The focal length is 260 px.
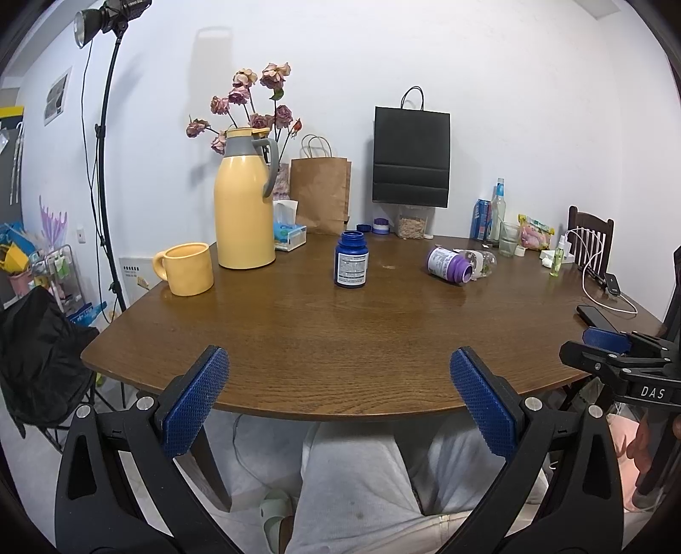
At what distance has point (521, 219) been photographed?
884mm

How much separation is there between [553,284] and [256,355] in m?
0.752

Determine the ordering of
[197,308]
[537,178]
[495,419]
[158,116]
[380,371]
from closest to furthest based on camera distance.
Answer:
1. [495,419]
2. [380,371]
3. [197,308]
4. [158,116]
5. [537,178]

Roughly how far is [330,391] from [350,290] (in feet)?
0.806

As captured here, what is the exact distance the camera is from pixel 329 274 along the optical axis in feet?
1.814

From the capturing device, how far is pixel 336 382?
27.0 cm

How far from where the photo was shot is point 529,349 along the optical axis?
0.310m

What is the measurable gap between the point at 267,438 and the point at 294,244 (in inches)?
28.54

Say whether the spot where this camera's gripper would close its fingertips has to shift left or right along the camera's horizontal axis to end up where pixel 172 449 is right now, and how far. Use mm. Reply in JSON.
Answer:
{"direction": "left", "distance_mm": 50}

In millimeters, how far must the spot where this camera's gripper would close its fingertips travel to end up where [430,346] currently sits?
245

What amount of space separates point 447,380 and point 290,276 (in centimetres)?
36.6

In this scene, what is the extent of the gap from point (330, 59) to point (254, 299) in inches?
34.14

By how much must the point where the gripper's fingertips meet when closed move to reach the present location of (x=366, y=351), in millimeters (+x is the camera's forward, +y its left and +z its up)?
(191, -36, -67)

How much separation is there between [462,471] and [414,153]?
0.828 meters

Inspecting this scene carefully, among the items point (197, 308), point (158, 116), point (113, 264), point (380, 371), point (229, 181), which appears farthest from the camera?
point (158, 116)

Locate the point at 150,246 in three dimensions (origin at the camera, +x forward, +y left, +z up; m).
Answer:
(0.997, 0.881, 0.115)

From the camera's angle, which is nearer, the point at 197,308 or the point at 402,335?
the point at 402,335

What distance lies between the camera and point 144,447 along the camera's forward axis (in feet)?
0.140

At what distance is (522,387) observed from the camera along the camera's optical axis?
0.791 feet

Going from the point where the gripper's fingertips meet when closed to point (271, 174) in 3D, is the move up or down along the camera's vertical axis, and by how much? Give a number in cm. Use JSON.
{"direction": "up", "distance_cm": 23.0}

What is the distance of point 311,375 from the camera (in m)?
0.278

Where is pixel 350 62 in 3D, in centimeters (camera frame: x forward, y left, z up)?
(72.3, -4.5, 75.0)

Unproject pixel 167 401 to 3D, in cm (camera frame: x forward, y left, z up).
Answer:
(6.3, 5.5, -4.1)

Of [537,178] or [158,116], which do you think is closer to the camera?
[158,116]

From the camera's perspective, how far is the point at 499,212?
0.884m

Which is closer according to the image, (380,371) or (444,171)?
(380,371)

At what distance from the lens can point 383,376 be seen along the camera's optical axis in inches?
11.07
